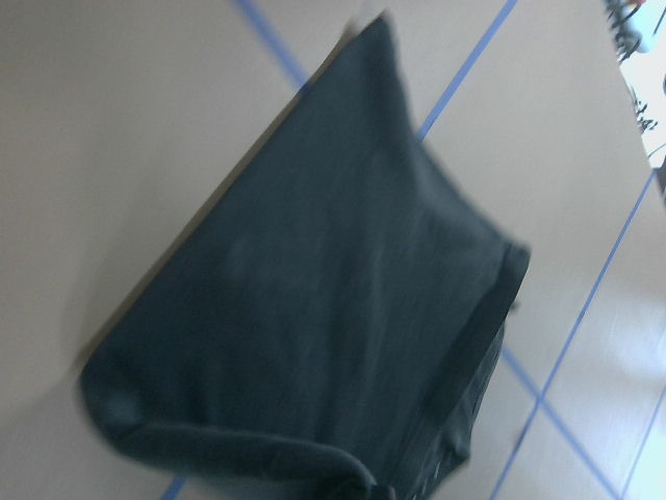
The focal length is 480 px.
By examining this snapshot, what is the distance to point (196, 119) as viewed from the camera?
0.314 meters

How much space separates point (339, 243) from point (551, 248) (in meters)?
0.329

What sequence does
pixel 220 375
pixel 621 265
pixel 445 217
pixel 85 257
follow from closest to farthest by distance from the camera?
pixel 85 257
pixel 220 375
pixel 445 217
pixel 621 265

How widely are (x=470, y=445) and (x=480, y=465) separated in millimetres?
36

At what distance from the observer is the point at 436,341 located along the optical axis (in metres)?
0.481

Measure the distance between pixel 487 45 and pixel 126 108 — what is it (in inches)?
13.96

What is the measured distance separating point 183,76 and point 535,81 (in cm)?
39.7

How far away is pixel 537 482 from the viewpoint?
649 mm

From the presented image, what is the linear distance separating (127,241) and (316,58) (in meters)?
0.191

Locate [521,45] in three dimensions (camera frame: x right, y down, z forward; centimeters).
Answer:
(19.8, -21.8, 50.9)

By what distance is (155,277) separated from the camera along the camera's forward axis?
12.24 inches

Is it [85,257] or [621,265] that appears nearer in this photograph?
[85,257]

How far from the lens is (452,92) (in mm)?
455

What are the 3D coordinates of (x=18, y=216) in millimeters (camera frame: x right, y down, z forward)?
(-172, -20, 263)

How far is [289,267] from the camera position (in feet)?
1.215

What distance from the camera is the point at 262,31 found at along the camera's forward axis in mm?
333

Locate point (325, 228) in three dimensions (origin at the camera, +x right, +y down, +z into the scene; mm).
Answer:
(-7, -19, 387)

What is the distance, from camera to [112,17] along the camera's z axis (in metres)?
0.279

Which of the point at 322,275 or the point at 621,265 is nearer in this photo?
the point at 322,275

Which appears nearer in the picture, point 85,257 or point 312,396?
point 85,257

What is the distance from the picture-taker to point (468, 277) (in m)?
0.497

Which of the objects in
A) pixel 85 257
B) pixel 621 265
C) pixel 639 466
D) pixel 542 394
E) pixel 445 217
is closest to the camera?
pixel 85 257

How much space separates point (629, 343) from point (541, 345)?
10.59 inches
